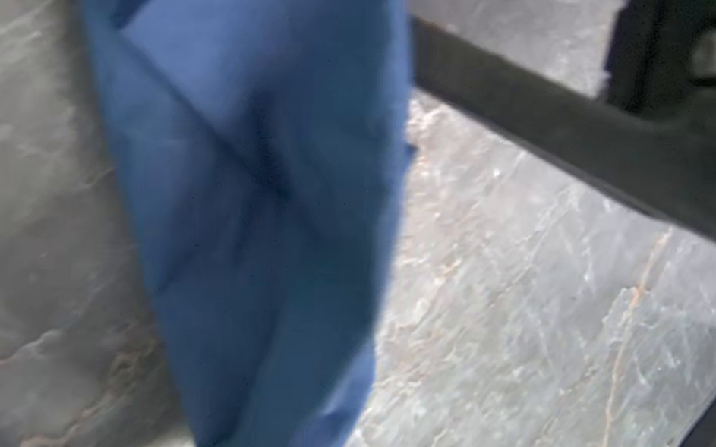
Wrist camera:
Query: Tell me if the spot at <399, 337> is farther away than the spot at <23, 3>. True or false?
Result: true
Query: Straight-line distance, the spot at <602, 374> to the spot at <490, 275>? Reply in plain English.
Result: Looks like 8.8cm.
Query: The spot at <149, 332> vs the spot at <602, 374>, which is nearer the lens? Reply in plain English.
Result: The closer one is the spot at <149, 332>.
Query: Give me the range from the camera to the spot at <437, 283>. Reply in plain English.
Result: It's 17.1cm away.
